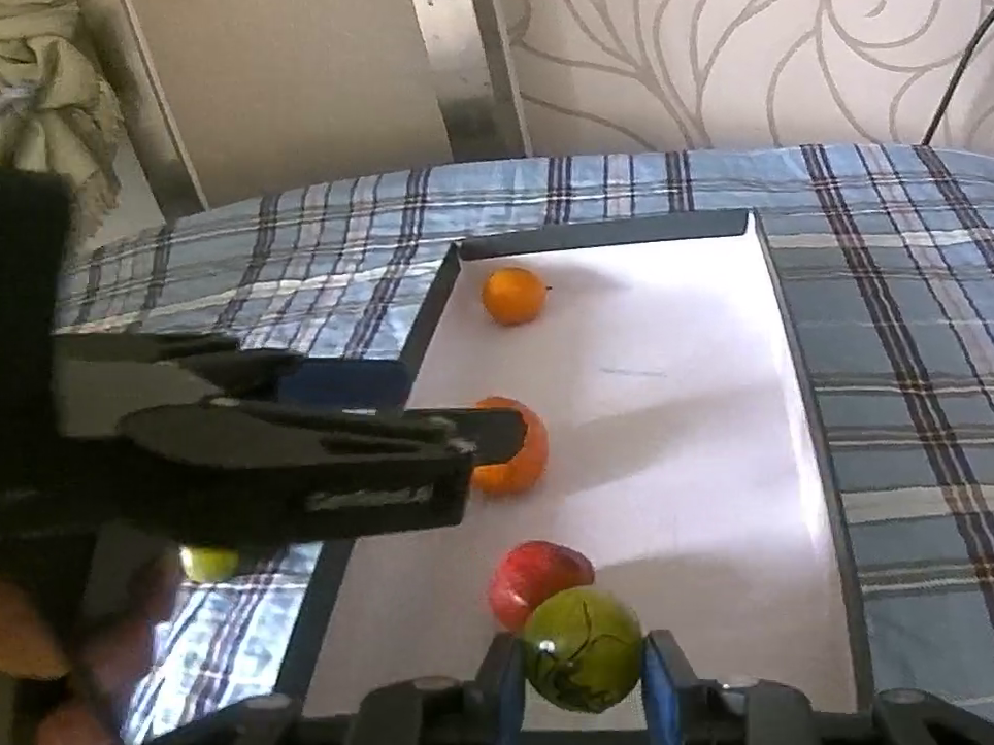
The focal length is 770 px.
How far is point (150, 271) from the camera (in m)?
0.57
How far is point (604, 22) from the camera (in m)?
0.60
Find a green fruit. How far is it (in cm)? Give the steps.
Location: (585, 641)
Edge pixels: (582, 587), (582, 711)
Apparent span = 711 - 587 = 124 px
Actual span ≈ 2.4 cm
Distance = focal length × actual span / apparent span = 770 × 2.4 / 124 = 14.9 cm
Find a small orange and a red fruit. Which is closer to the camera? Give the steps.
Small orange: pixel (516, 293), depth ≈ 41.0 cm
Red fruit: pixel (533, 571), depth ≈ 24.8 cm
Depths: 24.8 < 41.0
Answer: red fruit
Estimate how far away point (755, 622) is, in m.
0.26
